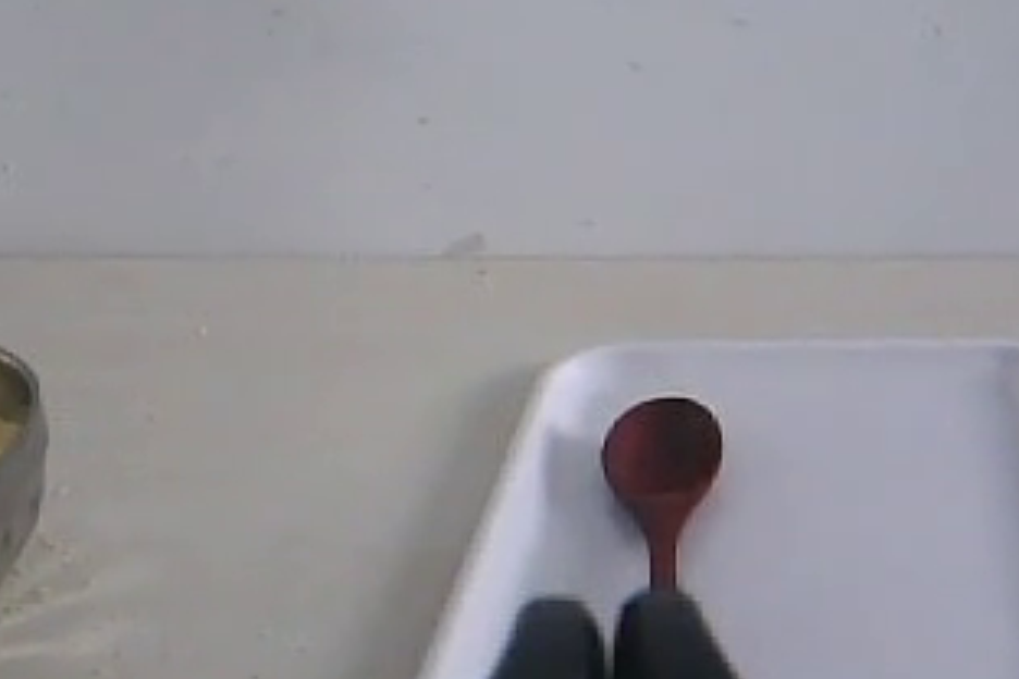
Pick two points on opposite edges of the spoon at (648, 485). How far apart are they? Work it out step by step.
Physical size ≈ 3.4 cm
Opposite edges: (601, 469), (696, 502)
Size in pixels = √((696 − 601)² + (502 − 469)²) = 101 px
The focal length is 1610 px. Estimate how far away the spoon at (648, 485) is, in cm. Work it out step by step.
Depth = focal length × physical size ÷ size in pixels = 1610 × 3.4 ÷ 101 = 54.2 cm
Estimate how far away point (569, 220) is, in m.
0.710
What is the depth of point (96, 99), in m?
0.722
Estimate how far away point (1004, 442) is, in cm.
55.3
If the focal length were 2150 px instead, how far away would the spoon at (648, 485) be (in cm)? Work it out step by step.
Depth = focal length × physical size ÷ size in pixels = 2150 × 3.4 ÷ 101 = 72.4 cm
